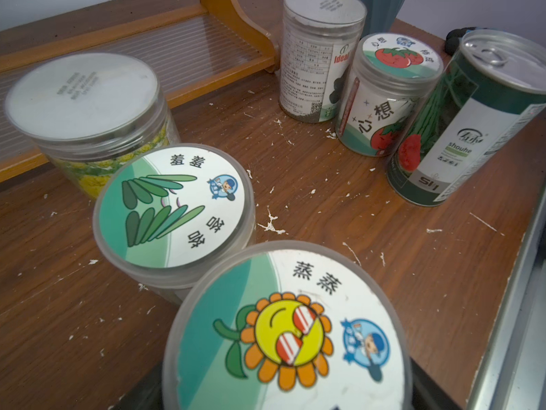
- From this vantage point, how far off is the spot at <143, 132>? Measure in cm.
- Roughly 15 centimeters
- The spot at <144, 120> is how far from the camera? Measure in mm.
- Roughly 153 millimeters
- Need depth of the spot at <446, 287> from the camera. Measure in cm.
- Roughly 20 centimeters
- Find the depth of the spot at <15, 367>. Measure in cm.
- Roughly 15 centimeters
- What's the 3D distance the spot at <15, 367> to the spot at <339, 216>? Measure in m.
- Roughly 0.26 meters
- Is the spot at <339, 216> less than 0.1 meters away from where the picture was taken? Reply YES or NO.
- NO
